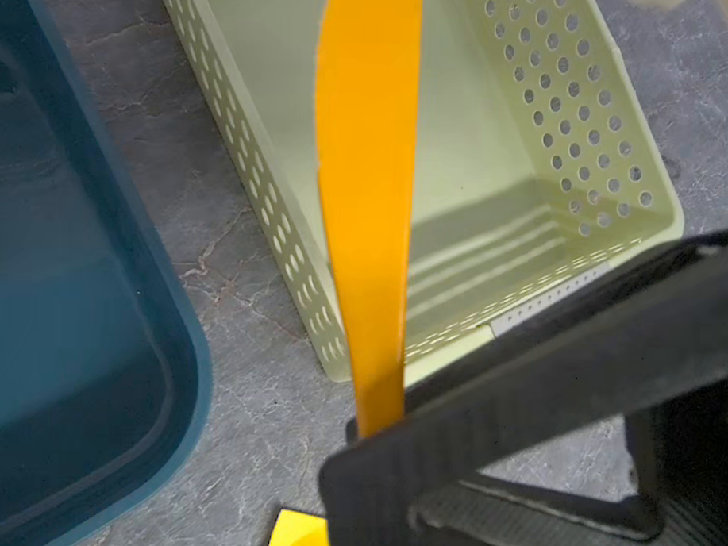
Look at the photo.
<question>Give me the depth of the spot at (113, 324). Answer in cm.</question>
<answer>26.5 centimetres.</answer>
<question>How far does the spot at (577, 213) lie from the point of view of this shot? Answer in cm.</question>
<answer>35.6 centimetres.</answer>
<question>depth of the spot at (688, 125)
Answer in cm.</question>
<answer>44.5 centimetres.</answer>
